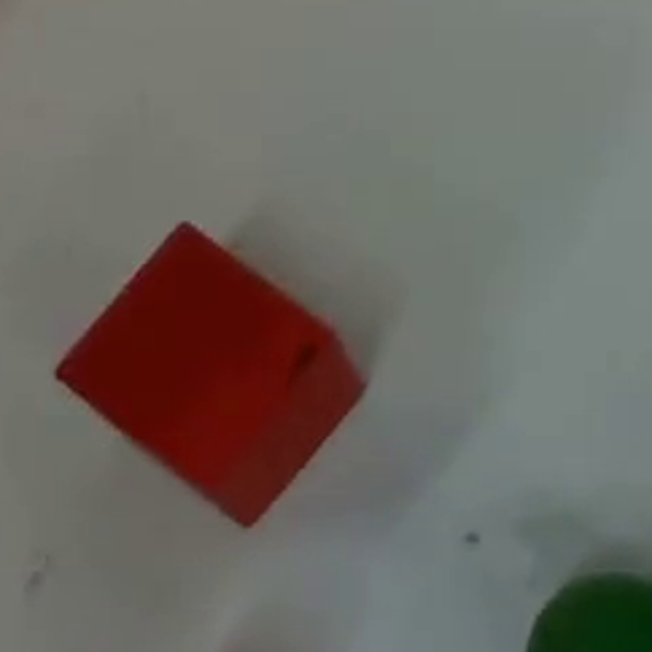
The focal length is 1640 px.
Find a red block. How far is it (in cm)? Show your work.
Position in the image: (206, 362)
Opposite edges: (122, 295), (314, 452)
Span in pixels = √((314 − 122)² + (452 − 295)²) = 248 px
Real span ≈ 6.3 cm
Depth = focal length × real span ÷ span in pixels = 1640 × 6.3 ÷ 248 = 41.7 cm
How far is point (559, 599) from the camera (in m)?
0.389
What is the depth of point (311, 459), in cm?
43.0
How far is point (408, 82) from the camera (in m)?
0.458
